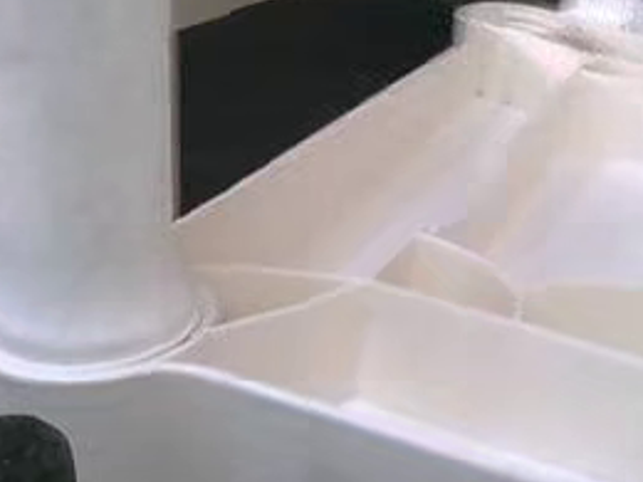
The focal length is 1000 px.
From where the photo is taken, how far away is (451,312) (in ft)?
0.719

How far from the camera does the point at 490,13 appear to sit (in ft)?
1.580

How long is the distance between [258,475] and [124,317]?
4.3 centimetres

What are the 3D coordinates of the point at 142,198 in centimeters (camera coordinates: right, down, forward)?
(-3.4, -0.8, 19.2)

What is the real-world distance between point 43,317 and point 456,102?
0.877 ft

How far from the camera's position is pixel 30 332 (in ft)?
0.661

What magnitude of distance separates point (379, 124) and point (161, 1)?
0.186 meters

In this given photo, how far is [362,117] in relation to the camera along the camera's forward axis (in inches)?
13.53

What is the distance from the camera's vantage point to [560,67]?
43.5cm

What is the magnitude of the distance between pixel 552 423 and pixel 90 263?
100 millimetres

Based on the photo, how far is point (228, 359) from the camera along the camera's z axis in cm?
20.8

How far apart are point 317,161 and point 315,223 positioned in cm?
1.9

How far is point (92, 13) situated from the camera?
0.576ft

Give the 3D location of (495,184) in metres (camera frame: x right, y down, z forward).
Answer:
(0.058, -0.018, 0.337)

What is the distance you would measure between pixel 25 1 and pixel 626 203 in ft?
0.807

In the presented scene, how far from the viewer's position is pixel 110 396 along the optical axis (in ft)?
0.644

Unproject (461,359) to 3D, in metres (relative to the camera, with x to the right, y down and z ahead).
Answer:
(0.030, 0.026, 0.216)

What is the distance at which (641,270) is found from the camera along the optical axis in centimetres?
32.1
